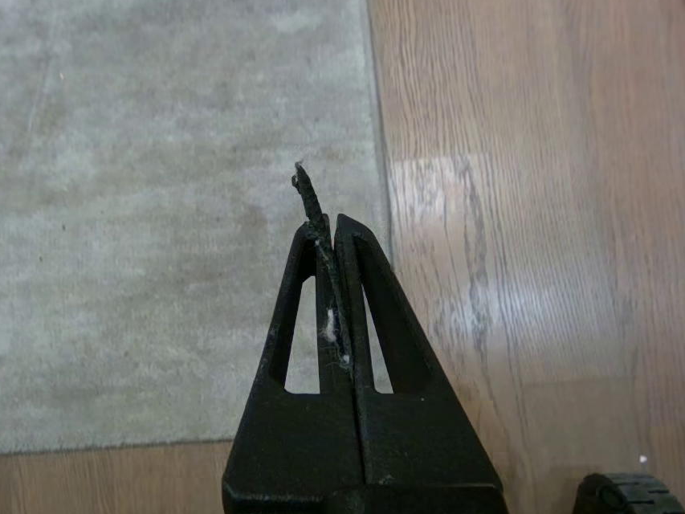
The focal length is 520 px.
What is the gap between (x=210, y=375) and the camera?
0.63 meters

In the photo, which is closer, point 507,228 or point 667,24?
point 507,228

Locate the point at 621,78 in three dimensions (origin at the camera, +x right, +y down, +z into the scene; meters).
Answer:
(0.368, -0.239, 0.734)

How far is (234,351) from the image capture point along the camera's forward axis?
63.4cm

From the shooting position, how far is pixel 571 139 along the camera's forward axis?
0.72m

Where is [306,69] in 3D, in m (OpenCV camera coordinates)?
(-0.051, -0.252, 0.699)

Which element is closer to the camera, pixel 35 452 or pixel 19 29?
pixel 35 452

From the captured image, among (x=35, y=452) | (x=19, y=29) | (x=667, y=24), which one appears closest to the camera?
(x=35, y=452)

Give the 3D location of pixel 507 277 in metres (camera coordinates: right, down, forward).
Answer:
(0.204, 0.025, 0.680)

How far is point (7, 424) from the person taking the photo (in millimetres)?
608

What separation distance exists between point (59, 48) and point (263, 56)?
286mm

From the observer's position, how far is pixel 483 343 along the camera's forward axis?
66.6 centimetres

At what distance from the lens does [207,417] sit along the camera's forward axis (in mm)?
619

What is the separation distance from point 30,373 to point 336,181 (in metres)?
0.46

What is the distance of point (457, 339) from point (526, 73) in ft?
1.21

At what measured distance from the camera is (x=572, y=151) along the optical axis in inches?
28.09

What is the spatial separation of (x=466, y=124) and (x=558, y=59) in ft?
0.52

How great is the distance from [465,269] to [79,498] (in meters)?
0.56

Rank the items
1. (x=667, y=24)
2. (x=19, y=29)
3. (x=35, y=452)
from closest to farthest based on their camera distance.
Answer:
(x=35, y=452) < (x=19, y=29) < (x=667, y=24)

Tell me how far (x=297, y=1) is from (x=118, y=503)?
0.70 metres

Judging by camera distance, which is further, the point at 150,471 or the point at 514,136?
the point at 514,136

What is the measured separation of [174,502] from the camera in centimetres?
61.3

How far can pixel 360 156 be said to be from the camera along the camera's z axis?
68.3 cm
